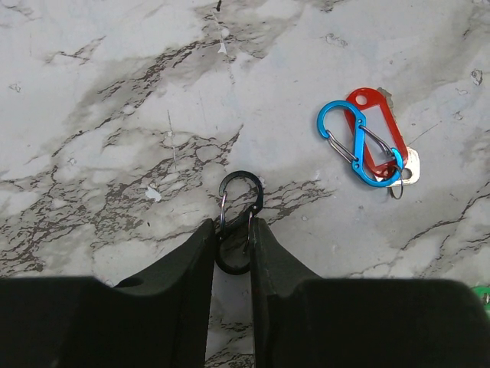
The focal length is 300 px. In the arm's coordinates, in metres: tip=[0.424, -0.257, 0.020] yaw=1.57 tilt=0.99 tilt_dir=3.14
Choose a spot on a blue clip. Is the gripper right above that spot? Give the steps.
Blue clip: pixel (356, 159)
Where the gripper would land: (233, 225)
Error right in the image ≈ 0.062 m
Error up in the image ≈ 0.032 m
Image right, in the arm's axes = (cos(yaw), sin(yaw)) = (cos(1.57), sin(1.57)) = (0.001, 1.000)
Image up, in the arm's axes = (-sin(yaw), cos(yaw)) = (-1.000, 0.001)
Move = error right × image right + error up × image up = 0.062 × (0.001, 1.000) + 0.032 × (-1.000, 0.001) = (-0.032, 0.062) m
Goal = tip + move = (0.424, -0.257) + (-0.032, 0.062) = (0.392, -0.195) m
Length of the move = √((-0.032)² + 0.062²) = 0.070 m
Lined up (within 0.02 m)? 0.070 ≥ 0.02, so no
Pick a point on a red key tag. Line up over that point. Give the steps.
Red key tag: pixel (368, 100)
Where the gripper would land: (233, 225)
Error right in the image ≈ 0.071 m
Error up in the image ≈ 0.064 m
Image right, in the arm's axes = (cos(yaw), sin(yaw)) = (cos(1.57), sin(1.57)) = (0.001, 1.000)
Image up, in the arm's axes = (-sin(yaw), cos(yaw)) = (-1.000, 0.001)
Move = error right × image right + error up × image up = 0.071 × (0.001, 1.000) + 0.064 × (-1.000, 0.001) = (-0.064, 0.071) m
Goal = tip + move = (0.424, -0.257) + (-0.064, 0.071) = (0.360, -0.186) m
Length of the move = √((-0.064)² + 0.071²) = 0.096 m
Lined up before moving (within 0.02 m)? 0.096 ≥ 0.02, so no
